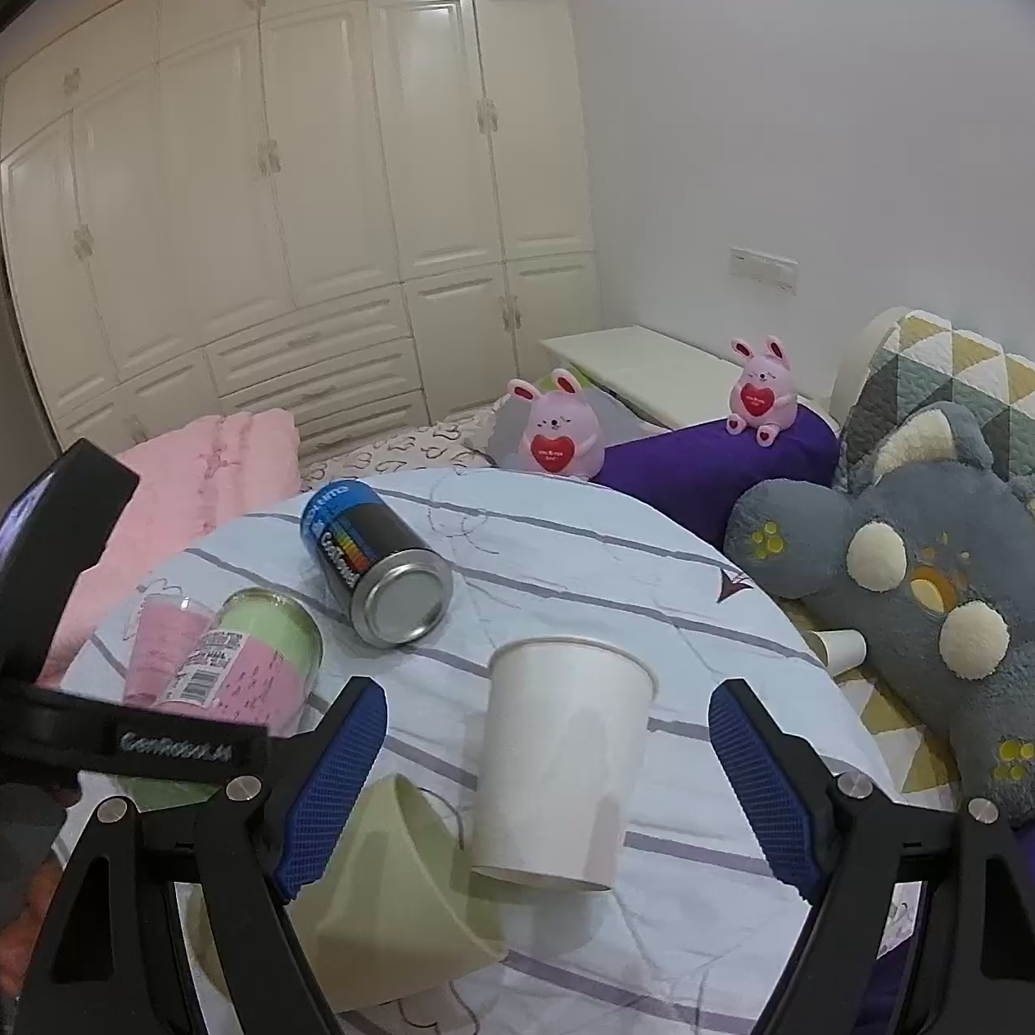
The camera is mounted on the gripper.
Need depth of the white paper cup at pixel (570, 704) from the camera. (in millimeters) Roughly 170 mm.
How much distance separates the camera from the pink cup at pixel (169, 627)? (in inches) Estimated at 9.2 in.
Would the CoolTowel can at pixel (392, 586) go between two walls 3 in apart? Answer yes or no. Yes
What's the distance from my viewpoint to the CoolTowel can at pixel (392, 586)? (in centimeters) Maybe 25.5 cm.
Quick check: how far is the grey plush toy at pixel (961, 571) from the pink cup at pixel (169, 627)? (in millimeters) My estimate is 748 mm.
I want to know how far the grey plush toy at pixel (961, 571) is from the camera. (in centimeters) I'd estimate 45.2 cm.
